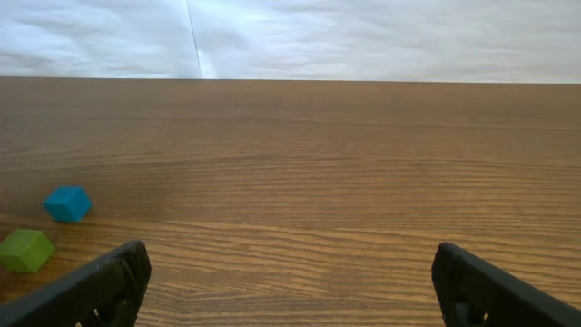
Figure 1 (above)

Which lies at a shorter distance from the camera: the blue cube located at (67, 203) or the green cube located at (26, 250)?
the green cube
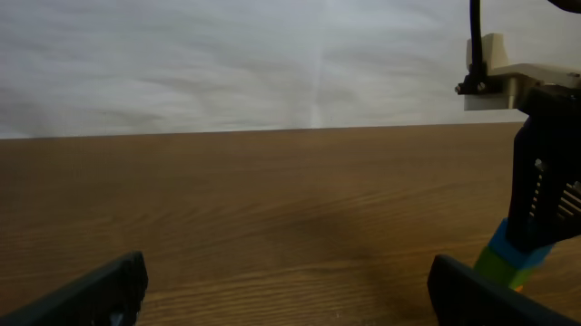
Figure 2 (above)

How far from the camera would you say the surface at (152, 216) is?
376 millimeters
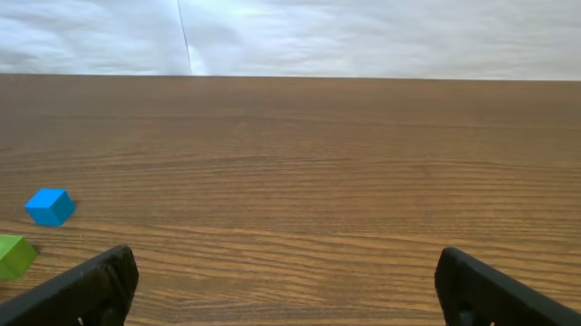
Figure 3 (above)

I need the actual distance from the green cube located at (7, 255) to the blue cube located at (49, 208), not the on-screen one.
57 millimeters
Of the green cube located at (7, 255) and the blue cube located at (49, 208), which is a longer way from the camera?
the blue cube
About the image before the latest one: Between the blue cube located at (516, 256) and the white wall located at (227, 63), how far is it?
521 millimeters
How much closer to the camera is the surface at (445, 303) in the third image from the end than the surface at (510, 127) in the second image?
711 millimeters
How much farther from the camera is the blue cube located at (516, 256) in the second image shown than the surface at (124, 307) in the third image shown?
122 millimeters
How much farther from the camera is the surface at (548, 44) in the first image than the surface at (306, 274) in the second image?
209 millimeters
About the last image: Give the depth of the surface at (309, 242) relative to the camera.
291 millimeters
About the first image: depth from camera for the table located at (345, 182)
357 millimeters
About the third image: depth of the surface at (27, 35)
588 millimeters
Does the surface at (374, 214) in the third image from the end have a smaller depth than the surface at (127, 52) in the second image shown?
yes
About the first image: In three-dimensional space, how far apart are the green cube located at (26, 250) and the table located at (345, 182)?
314 millimeters
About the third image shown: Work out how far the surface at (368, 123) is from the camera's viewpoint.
465 millimeters
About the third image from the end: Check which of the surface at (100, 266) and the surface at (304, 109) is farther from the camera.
the surface at (304, 109)
